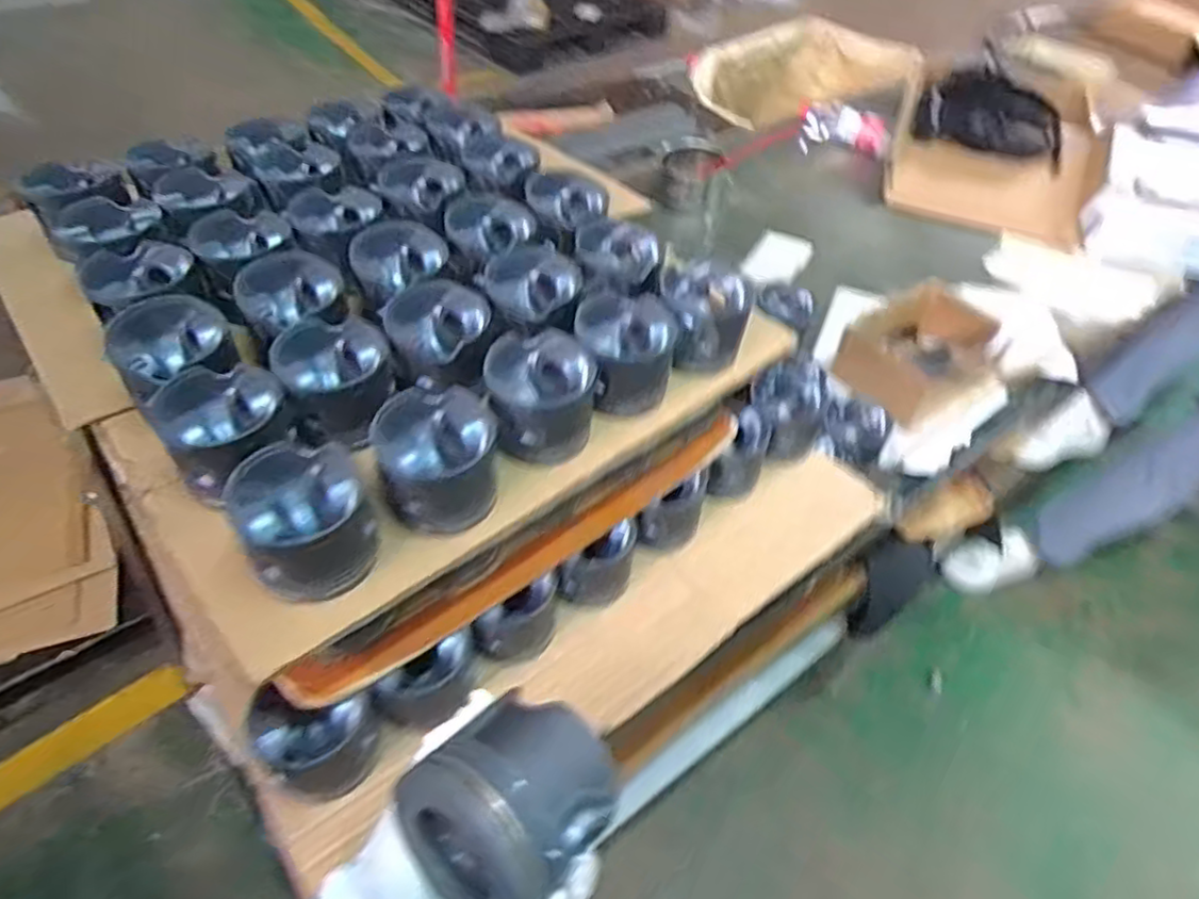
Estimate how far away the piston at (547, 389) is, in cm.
61.5
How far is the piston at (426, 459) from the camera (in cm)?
56.8
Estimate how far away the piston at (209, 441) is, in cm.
55.6
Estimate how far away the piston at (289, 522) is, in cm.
52.0
